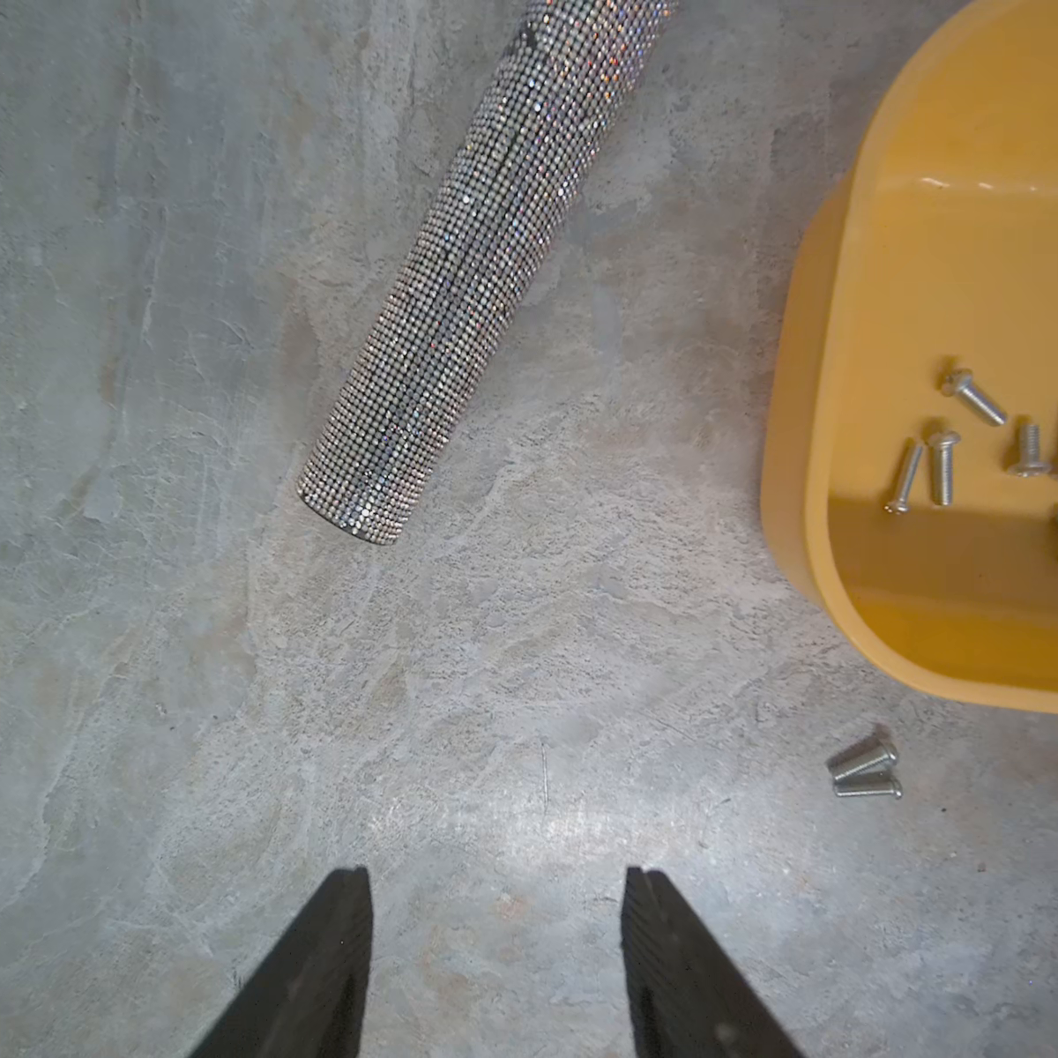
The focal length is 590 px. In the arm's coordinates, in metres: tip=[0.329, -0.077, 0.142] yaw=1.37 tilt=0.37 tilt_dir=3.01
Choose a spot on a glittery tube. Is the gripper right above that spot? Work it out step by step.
Glittery tube: at (473, 274)
Going straight down, the gripper lands at: (514, 655)
Error right in the image ≈ -0.012 m
Error up in the image ≈ 0.118 m
Image right, in the arm's axes = (cos(yaw), sin(yaw)) = (cos(1.37), sin(1.37)) = (0.199, 0.980)
Image up, in the arm's axes = (-sin(yaw), cos(yaw)) = (-0.980, 0.199)
Move = error right * image right + error up * image up = -0.012 * (0.199, 0.980) + 0.118 * (-0.980, 0.199) = (-0.118, 0.012) m
New position = tip + move = (0.329, -0.077) + (-0.118, 0.012) = (0.211, -0.065) m
Distance to move = sqrt((-0.118)^2 + 0.012^2) = 0.119 m
Lined up (within 0.02 m)? 0.119 >= 0.02, so no
